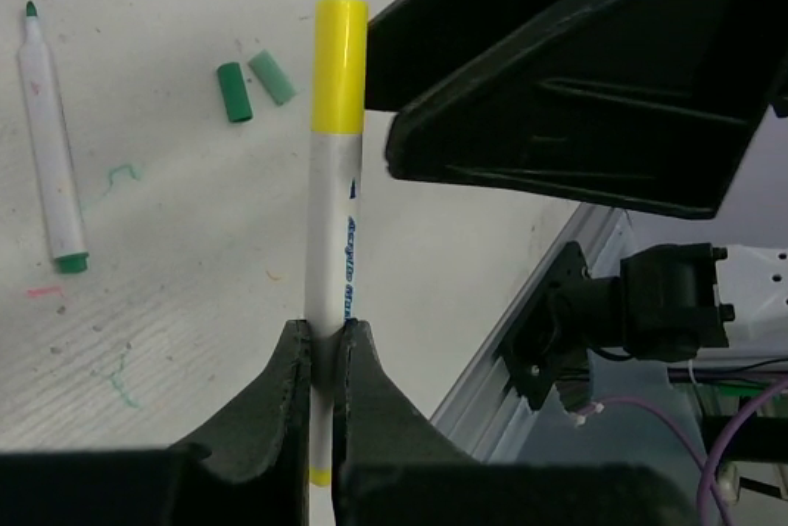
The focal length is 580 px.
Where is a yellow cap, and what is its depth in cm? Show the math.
Location: (340, 18)
Edge pixels: (313, 64), (363, 66)
Apparent size = √((363 - 313)² + (66 - 64)²) = 50 px
Real size ≈ 1.1 cm
Distance from the camera = focal length · real size / apparent size = 580 · 1.1 / 50 = 12.8 cm
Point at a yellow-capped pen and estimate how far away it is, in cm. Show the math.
Location: (338, 118)
Edge pixels: (309, 240), (356, 242)
Apparent size = √((356 - 309)² + (242 - 240)²) = 47 px
Real size ≈ 1.1 cm
Distance from the camera = focal length · real size / apparent size = 580 · 1.1 / 47 = 13.6 cm
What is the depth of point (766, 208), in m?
0.67
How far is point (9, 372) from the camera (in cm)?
21.1
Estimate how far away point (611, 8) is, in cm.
11.6
